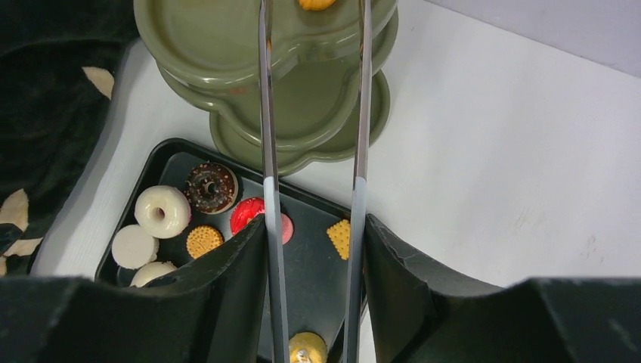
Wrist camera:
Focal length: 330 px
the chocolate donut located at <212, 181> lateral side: left
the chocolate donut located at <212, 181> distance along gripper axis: 19 cm
